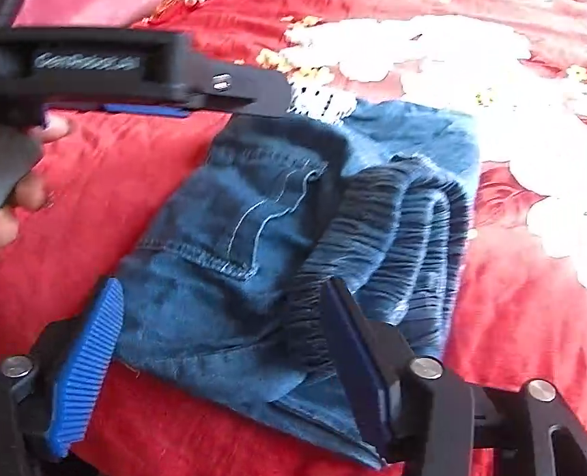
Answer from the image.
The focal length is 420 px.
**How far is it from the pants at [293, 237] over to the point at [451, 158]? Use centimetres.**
12 centimetres

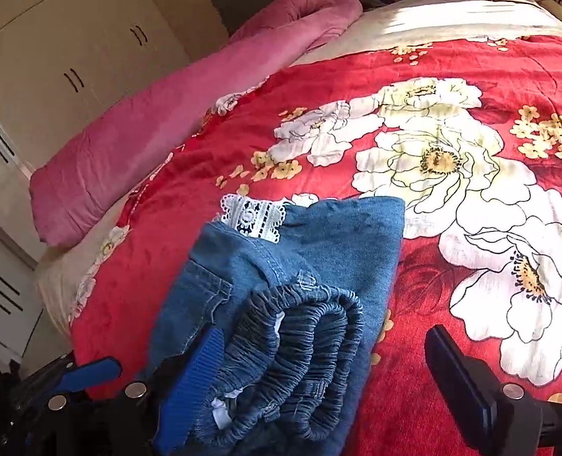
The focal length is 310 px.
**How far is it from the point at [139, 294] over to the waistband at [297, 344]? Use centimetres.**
28 centimetres

